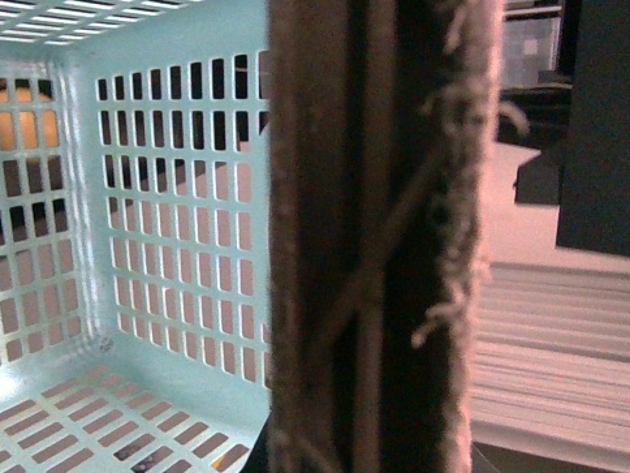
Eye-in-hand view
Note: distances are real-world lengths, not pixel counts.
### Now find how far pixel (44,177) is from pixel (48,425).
About 15cm, straight-line.

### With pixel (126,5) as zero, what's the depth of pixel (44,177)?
Pixel (44,177) is 7cm farther back.

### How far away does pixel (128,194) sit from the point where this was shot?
About 34cm from the camera.

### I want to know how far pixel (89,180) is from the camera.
About 34cm from the camera.

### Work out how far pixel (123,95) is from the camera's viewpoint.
Estimated at 35cm.

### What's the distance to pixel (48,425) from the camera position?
30cm, roughly.

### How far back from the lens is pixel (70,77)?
It's about 32cm away.

